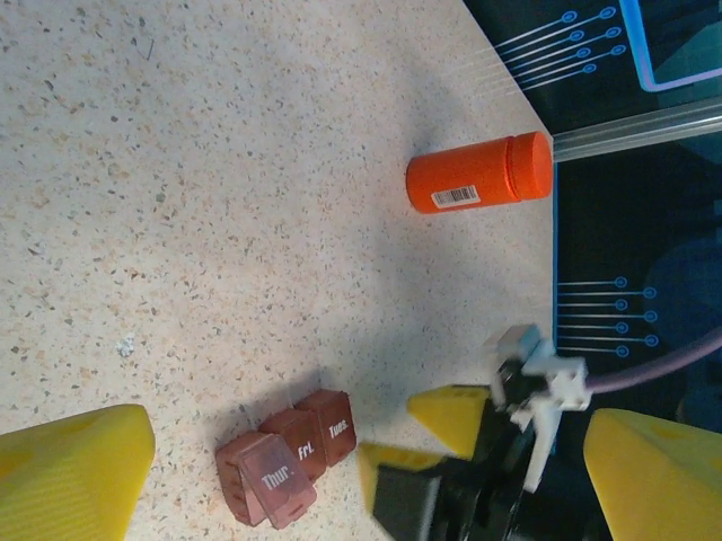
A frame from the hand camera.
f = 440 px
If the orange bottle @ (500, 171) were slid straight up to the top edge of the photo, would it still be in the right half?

Yes.

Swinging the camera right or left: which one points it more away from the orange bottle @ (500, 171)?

Left.

